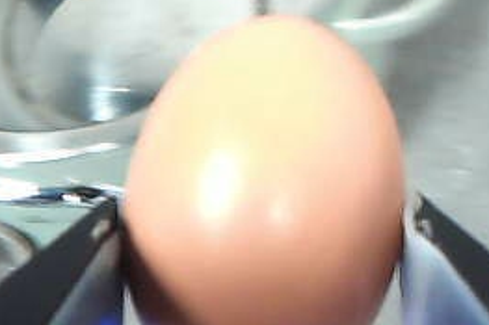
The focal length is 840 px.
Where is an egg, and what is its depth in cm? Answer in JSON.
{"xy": [263, 184], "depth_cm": 10.6}
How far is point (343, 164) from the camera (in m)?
0.11
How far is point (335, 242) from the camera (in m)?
0.11
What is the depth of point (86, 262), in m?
0.10
